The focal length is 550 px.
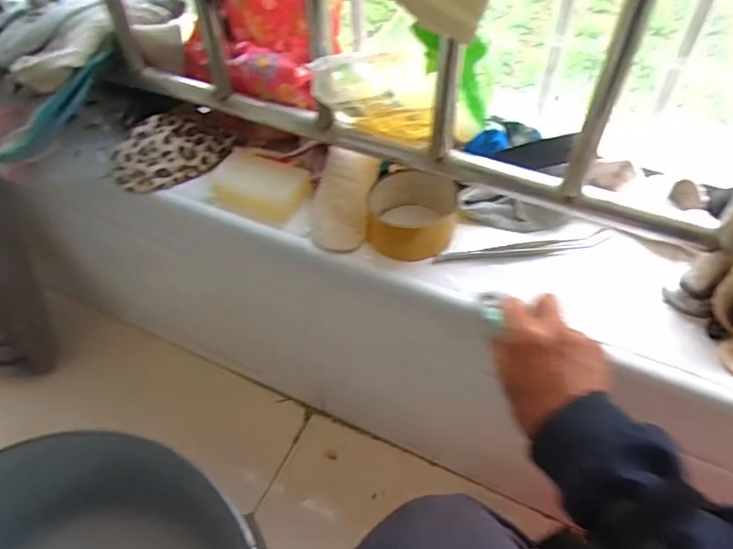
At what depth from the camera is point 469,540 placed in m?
0.299

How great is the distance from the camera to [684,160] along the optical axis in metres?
0.611

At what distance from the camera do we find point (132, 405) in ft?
3.543

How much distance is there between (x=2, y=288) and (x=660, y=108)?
0.926 meters

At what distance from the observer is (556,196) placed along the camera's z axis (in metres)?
0.490

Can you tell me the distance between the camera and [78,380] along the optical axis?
0.983 m

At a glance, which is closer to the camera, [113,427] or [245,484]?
[113,427]

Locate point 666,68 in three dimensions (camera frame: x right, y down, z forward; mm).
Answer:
(317, -218, 583)

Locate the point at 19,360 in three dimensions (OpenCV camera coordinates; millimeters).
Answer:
(-562, 139, 885)

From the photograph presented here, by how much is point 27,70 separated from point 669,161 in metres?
0.706

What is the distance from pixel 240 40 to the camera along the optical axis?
0.604 metres

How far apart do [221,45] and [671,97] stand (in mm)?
480

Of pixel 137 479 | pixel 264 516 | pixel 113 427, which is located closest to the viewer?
pixel 137 479

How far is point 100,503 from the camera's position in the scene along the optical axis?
69.1cm

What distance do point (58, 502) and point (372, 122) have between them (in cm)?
60.8

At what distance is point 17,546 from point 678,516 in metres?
0.749

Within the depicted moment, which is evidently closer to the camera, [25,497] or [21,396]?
[25,497]

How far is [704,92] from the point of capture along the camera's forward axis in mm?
574

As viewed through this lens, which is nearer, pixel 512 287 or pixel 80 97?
pixel 512 287

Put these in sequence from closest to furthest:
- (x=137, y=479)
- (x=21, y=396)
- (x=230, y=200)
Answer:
(x=230, y=200), (x=137, y=479), (x=21, y=396)

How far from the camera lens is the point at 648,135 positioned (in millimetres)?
620

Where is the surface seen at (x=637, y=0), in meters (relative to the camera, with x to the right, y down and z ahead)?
(0.176, -0.178, 0.358)

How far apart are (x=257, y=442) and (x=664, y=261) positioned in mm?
933
